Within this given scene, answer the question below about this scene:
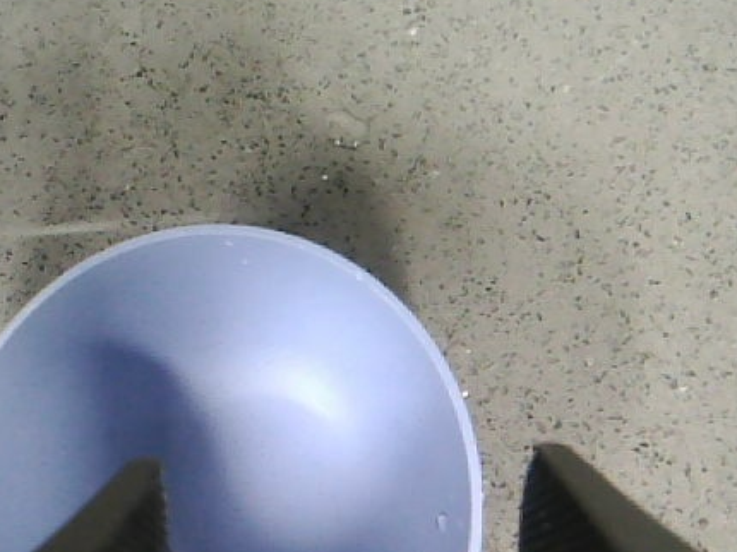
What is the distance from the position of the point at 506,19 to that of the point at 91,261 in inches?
7.26

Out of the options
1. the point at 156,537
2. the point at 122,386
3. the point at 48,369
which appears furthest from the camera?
the point at 122,386

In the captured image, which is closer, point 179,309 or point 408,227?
point 179,309

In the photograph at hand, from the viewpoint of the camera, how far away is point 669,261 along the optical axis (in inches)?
11.71

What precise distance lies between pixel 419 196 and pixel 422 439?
0.341ft

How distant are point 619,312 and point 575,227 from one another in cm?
3.4

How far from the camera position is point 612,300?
0.296 metres

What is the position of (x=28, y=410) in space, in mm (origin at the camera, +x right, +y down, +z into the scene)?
(-109, 43, 266)

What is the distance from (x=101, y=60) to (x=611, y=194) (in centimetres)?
20.7

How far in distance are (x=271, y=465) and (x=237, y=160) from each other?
117 millimetres

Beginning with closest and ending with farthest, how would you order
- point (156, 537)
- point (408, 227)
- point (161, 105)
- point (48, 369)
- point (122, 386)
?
point (156, 537) < point (48, 369) < point (122, 386) < point (408, 227) < point (161, 105)

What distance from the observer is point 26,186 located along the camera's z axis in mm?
330

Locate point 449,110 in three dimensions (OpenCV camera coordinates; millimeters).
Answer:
(31, -63, 320)

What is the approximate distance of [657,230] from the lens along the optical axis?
11.83 inches

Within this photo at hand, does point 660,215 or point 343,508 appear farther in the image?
point 660,215

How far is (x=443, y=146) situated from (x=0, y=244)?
17.5 cm

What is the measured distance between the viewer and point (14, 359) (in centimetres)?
25.0

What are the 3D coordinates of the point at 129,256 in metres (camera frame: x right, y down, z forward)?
(-0.070, -0.006, 0.245)

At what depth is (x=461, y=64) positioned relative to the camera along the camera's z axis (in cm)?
32.4

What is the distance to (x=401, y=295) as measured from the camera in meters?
0.304

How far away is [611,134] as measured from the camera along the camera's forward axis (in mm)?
311

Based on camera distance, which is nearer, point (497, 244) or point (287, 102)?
point (497, 244)

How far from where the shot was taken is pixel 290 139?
32.4cm
